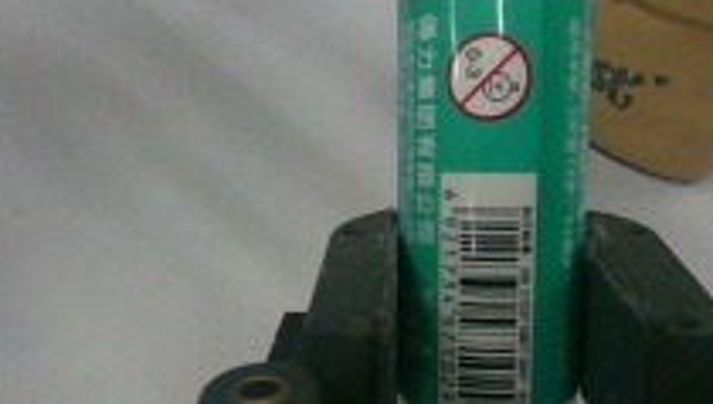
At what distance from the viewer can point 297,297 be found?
0.194 m

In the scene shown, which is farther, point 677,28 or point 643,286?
point 677,28

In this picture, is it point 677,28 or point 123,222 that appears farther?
point 123,222

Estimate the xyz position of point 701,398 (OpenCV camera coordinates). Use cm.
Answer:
(3.4, 1.9, 6.9)

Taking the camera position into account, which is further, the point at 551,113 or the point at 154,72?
the point at 154,72

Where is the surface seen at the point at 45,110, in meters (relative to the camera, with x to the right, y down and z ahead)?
(-0.097, -0.029, 0.243)

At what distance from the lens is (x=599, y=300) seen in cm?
8.4

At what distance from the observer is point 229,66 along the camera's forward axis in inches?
9.76

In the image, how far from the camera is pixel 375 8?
0.847 ft

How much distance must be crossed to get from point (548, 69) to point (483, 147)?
1.2 cm

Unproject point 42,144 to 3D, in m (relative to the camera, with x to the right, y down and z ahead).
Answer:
(-0.095, -0.017, 0.235)

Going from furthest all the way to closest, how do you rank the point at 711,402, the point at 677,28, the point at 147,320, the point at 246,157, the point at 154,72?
the point at 154,72 > the point at 246,157 > the point at 147,320 > the point at 677,28 > the point at 711,402

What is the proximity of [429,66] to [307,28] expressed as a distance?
0.177 metres

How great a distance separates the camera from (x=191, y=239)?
0.208m

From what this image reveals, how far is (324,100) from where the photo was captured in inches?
9.23

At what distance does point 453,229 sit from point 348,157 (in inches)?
5.31

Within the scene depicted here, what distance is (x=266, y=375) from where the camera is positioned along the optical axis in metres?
0.071

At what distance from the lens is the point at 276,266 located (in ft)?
0.657

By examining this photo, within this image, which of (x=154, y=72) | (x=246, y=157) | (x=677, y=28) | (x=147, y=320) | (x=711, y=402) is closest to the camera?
(x=711, y=402)

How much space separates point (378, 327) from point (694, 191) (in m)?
0.159

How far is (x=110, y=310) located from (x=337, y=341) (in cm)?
14.1

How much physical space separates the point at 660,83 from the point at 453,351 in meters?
0.116

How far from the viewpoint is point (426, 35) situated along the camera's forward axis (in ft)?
0.280
